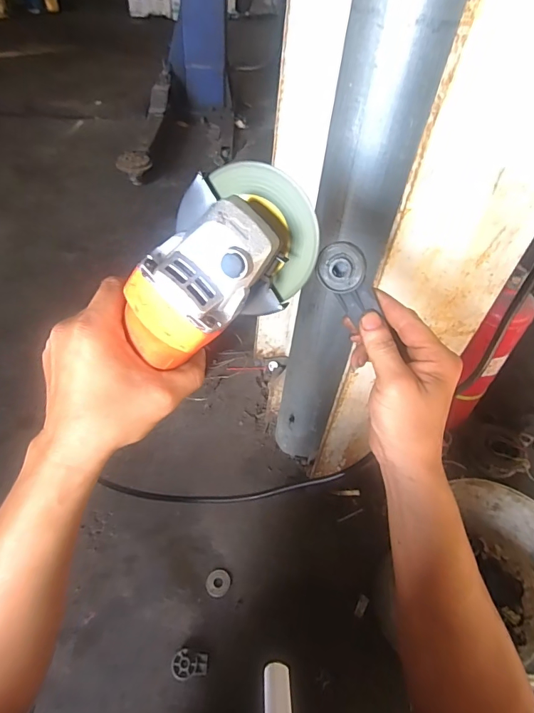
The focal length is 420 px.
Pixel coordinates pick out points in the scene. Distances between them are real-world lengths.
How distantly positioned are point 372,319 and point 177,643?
2.160ft

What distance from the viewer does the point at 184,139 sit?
7.601ft

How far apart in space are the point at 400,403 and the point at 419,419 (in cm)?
1.8

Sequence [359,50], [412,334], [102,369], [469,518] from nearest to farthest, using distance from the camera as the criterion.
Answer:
[102,369], [412,334], [359,50], [469,518]

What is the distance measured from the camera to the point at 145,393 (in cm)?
28.0

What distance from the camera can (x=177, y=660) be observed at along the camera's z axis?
26.14 inches

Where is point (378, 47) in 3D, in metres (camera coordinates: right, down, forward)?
(0.108, -0.299, 0.407)

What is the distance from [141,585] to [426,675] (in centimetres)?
57.8

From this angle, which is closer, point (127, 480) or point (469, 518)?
point (469, 518)

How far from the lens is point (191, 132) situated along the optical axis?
2.336 metres

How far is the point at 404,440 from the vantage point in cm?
30.7

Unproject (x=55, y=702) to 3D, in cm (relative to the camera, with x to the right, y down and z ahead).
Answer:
(-30.9, 50.7, 61.6)

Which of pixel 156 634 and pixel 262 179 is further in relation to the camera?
pixel 156 634

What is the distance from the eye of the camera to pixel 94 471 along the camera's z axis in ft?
0.914

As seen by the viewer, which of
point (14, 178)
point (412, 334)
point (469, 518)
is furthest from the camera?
point (14, 178)

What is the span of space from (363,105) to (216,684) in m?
0.826

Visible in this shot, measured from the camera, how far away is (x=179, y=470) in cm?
90.3

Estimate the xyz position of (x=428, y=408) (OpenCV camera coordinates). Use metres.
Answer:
(0.116, 0.038, 0.303)

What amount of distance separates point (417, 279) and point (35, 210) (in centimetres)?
171.4

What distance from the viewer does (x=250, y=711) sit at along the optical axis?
2.108 feet

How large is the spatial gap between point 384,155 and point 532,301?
0.493 m

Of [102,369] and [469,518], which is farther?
[469,518]

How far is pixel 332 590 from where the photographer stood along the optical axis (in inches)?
30.05
